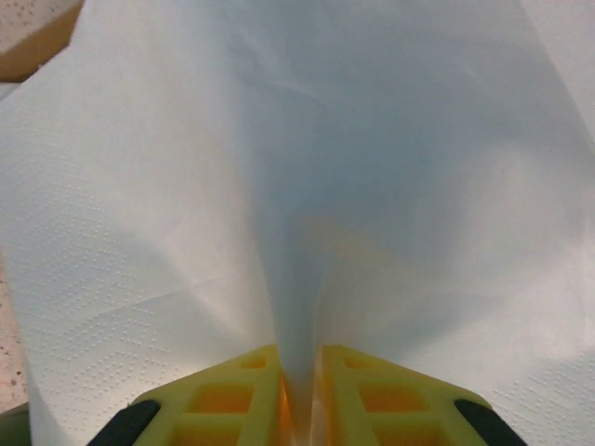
The distance from the camera to pixel <433, 19> is 12 centimeters.
The camera sees pixel <231, 65> at a depth of 12 centimeters.
The z-distance from the camera to pixel <520, 17> is 11 centimeters.
The estimated depth of pixel <102, 45> from the camera is 13 centimeters.
Of pixel <240, 104> and pixel <170, 418>, the one in front from the camera's view is pixel <170, 418>.
In this image, the depth of pixel <245, 209> is roughly 12 centimeters.
